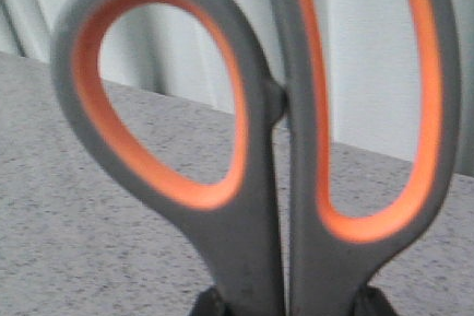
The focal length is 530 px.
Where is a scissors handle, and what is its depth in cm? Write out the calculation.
Pixel: (227, 217)
Edges: (144, 202), (282, 111)
Span in the image = √((282 - 144)² + (202 - 111)²) = 165 px
Real span ≈ 3.2 cm
Depth = focal length × real span / span in the image = 530 × 3.2 / 165 = 10.3 cm
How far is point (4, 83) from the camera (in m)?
0.521
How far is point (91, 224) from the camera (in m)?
0.346
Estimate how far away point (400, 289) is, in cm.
28.8
